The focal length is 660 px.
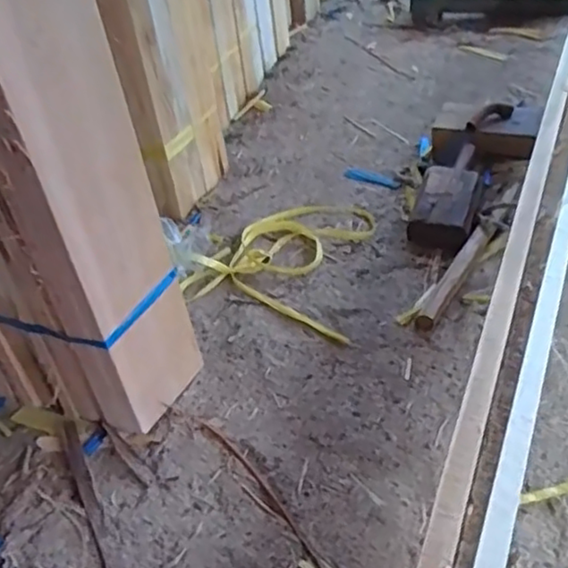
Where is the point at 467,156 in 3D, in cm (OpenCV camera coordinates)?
(41.6, -29.1, 149.0)

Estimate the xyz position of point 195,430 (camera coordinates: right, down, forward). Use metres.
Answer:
(-0.142, 0.235, 1.061)

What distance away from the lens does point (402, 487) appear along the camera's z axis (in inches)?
37.34

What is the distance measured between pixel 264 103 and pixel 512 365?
1.311 meters

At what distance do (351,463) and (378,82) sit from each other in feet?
4.043

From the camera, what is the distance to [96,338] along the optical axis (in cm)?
92.3

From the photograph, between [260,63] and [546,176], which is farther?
[260,63]

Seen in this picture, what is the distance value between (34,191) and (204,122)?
0.838 metres

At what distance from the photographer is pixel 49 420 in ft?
3.730

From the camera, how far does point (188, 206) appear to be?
1582 millimetres

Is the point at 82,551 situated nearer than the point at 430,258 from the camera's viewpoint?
Yes

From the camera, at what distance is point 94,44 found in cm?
76.7

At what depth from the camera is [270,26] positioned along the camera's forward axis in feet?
6.634

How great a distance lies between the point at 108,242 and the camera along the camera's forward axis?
89.2cm

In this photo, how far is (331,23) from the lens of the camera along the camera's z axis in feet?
7.369

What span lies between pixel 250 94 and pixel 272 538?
4.692 ft

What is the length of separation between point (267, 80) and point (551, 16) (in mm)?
883

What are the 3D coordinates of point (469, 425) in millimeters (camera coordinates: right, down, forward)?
(220, 168, 788)

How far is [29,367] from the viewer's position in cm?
109.9

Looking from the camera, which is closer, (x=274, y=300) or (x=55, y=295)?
(x=55, y=295)

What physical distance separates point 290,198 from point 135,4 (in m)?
0.561

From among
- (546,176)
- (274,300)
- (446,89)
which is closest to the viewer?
(546,176)

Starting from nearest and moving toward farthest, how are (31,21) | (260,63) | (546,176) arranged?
1. (31,21)
2. (546,176)
3. (260,63)
